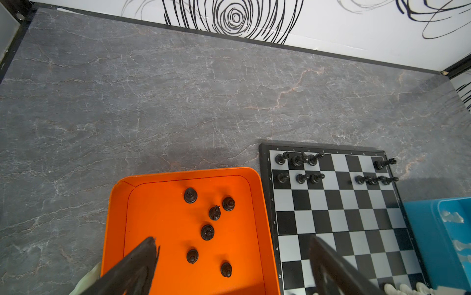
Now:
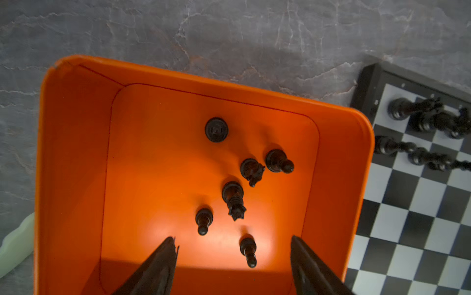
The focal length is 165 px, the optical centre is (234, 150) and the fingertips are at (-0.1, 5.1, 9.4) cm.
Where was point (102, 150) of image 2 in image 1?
[123, 227]
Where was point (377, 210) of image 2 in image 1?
[294, 216]
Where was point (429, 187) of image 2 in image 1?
[315, 193]
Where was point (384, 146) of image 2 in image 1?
[279, 178]
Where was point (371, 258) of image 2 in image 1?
[303, 248]
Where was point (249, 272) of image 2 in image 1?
[232, 291]
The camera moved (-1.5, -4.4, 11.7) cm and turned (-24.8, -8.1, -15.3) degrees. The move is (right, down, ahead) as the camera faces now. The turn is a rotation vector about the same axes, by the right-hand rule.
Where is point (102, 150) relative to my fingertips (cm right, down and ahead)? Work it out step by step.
Same point in image 1: (123, 227)
Lens distortion: small
With the camera's turn undone = (123, 227) rotated by (24.8, 8.1, 15.3) degrees = (154, 124)
Shift in x = 154 - 102 = 52 px
Pixels from centre = 154 - 234 = -80 px
Depth = (focal length · move right - pixels from centre · move ahead) / shift = (165 · (-1.5) - (-80) · 11.7) / 52 = (-247.5 - (-936)) / 52 = 688.5 / 52 = 13.2 cm
Right of the camera = (x - centre x) · depth / focal length = (102 - 234) · 13.2 / 165 = -10.6 cm
Down from the camera = (y - centre y) · depth / focal length = (150 - 150) · 13.2 / 165 = 0.0 cm
Offset = (right, down, depth) - fingertips = (-10.6, 0.0, 13.2) - (-0.1, 5.1, 9.4) = (-10.5, -5.1, 3.8) cm
Would the fingertips close on that exact spot? no
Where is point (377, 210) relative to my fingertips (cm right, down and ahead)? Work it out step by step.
Same point in image 1: (294, 216)
Lens distortion: small
With the camera's turn undone = (294, 216) rotated by (24.8, 8.1, 15.3) degrees = (305, 159)
Shift in x = 305 - 377 = -72 px
Pixels from centre = 305 - 234 = 71 px
Depth = (focal length · move right - pixels from centre · move ahead) / shift = (165 · (-1.5) - 71 · 11.7) / (-72) = (-247.5 - 830.7) / (-72) = -1078.2 / (-72) = 15.0 cm
Right of the camera ≈ 13.0 cm
Down from the camera ≈ 5.1 cm
Offset = (right, down, depth) - fingertips = (13.0, 5.1, 15.0) - (-0.1, 5.1, 9.4) = (13.1, 0.0, 5.6) cm
Would the fingertips close on that exact spot? no
